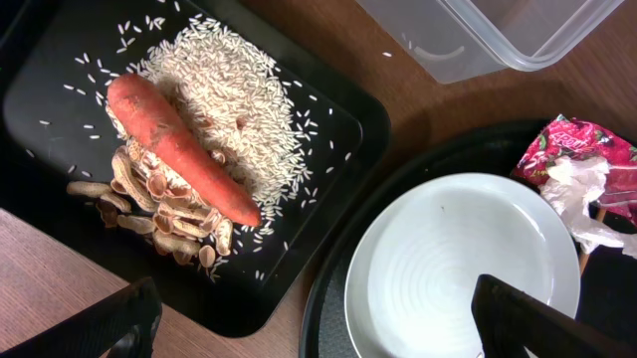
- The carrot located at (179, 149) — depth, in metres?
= 0.206
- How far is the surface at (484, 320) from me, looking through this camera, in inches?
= 3.5
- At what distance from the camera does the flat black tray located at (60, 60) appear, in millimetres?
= 228
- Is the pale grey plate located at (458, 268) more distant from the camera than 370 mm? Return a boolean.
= false
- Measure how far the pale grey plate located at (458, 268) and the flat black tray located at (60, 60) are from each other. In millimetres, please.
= 340
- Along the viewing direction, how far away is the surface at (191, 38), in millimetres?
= 231
